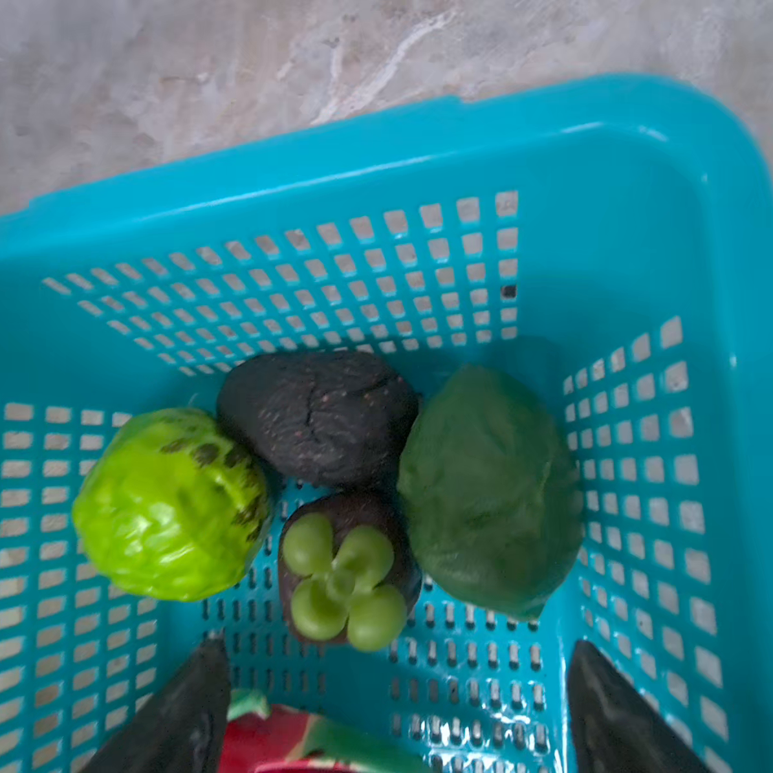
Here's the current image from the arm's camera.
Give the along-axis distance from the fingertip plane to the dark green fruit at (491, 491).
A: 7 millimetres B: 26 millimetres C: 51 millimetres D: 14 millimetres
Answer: C
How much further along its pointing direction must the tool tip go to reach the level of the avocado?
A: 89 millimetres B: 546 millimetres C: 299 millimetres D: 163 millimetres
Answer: A
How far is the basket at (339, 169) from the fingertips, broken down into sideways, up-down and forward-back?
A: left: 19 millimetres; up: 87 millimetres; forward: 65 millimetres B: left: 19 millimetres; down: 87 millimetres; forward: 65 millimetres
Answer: A
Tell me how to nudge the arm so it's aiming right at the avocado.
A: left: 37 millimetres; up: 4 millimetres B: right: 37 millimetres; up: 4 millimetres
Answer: A
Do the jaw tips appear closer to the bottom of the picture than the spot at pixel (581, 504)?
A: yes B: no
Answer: A
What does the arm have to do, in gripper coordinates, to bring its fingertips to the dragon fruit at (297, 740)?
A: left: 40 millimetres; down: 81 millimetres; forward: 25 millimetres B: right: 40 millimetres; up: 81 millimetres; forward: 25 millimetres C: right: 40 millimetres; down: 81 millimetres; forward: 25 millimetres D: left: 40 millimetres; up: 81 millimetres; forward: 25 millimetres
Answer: A
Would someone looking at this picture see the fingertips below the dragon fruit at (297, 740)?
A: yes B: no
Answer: B
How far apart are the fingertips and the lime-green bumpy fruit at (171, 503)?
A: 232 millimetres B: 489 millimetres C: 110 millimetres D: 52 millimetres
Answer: C
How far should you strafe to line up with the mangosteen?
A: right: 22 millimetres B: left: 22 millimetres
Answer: B
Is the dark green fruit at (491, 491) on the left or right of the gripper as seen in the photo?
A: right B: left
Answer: A
